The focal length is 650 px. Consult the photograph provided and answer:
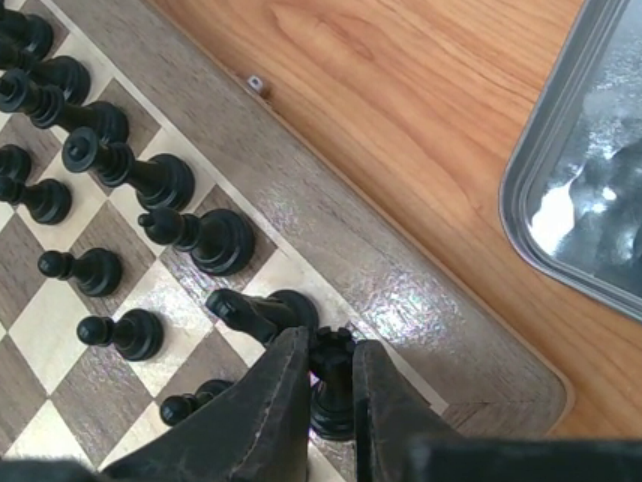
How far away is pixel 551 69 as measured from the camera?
18.3 cm

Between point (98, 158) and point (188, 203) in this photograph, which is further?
point (188, 203)

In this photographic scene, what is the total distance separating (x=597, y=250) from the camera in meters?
0.165

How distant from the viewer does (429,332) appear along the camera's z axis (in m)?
0.159

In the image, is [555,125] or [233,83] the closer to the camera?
[555,125]

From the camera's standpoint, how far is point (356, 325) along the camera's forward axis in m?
0.168

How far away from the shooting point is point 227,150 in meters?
0.197

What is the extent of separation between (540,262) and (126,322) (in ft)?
0.391

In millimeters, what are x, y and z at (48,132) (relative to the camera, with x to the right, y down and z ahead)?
(-95, -38, 234)

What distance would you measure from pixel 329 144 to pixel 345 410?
0.095 metres

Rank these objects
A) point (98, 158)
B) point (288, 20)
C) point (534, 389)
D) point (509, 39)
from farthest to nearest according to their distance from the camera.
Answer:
point (288, 20) > point (509, 39) > point (98, 158) > point (534, 389)

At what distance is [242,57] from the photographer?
9.19 inches

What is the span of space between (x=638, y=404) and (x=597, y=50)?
9.6 cm

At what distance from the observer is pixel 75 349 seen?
209mm

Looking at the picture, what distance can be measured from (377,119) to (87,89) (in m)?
0.101

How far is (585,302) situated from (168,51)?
15.1 centimetres

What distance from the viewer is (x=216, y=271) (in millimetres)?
183

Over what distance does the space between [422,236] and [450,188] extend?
0.054ft

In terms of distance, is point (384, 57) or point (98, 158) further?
point (384, 57)

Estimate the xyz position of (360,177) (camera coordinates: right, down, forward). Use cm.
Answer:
(1.3, -2.0, 20.3)

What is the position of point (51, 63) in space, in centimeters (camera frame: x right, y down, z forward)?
(-9.0, -5.9, 22.4)

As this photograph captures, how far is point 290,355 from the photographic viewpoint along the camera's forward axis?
130 mm

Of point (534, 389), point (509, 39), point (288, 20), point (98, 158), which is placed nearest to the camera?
point (534, 389)
